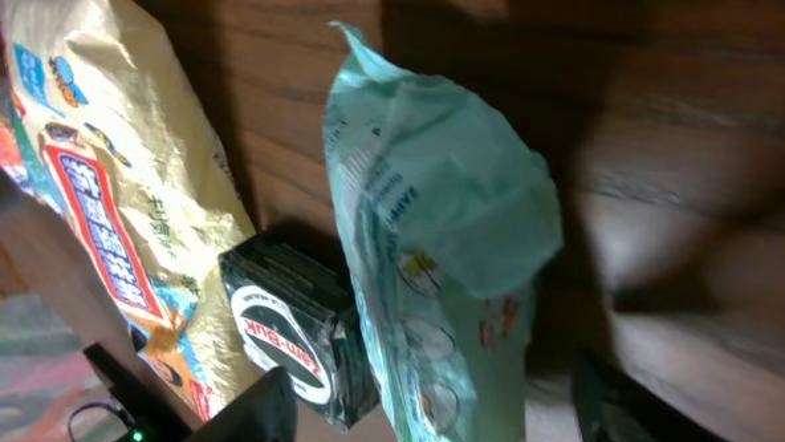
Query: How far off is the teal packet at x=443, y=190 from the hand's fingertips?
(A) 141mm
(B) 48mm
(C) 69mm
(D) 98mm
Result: B
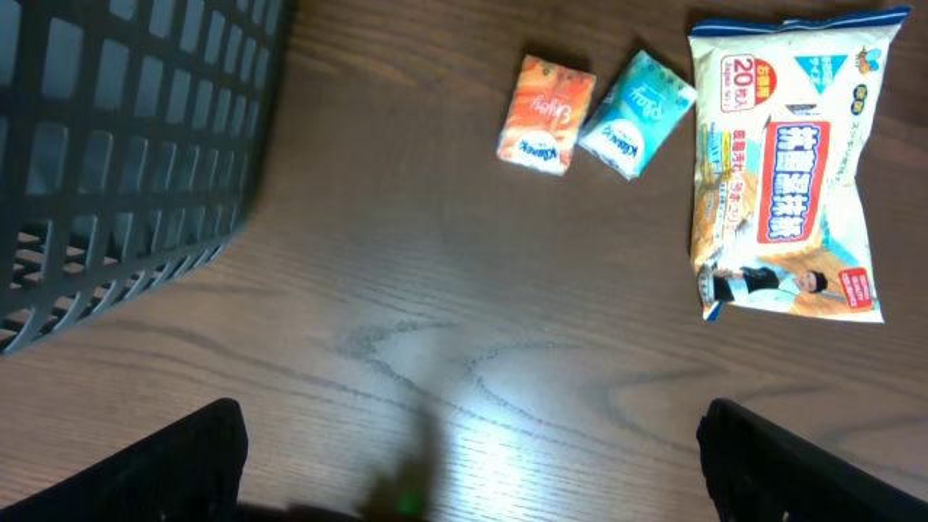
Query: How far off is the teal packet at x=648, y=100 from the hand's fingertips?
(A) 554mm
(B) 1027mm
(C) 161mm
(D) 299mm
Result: D
